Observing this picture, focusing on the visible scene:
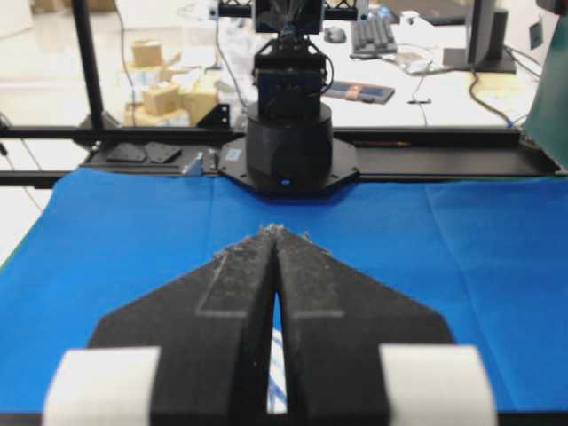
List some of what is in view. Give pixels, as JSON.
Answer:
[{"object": "towel", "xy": [277, 374]}]

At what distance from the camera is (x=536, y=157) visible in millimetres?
865

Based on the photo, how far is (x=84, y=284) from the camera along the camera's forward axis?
63.5 centimetres

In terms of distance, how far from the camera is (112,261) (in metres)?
0.67

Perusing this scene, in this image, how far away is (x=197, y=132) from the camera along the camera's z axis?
96.3 centimetres

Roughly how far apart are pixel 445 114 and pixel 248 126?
1.487 ft

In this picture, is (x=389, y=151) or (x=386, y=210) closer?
(x=386, y=210)

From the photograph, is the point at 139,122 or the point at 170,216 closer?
the point at 170,216

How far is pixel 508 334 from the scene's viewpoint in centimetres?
53.9

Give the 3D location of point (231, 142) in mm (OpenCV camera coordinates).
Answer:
(-76, -124, 902)

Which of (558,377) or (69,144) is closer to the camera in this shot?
(558,377)

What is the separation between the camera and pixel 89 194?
0.81m

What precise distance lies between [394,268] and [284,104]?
0.28 m

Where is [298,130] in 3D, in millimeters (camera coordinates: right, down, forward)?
(25, -122, 766)

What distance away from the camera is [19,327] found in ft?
1.90

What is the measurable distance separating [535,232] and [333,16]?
359 millimetres

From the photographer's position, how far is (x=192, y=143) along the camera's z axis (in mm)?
961

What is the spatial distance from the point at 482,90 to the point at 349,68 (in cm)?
32.1
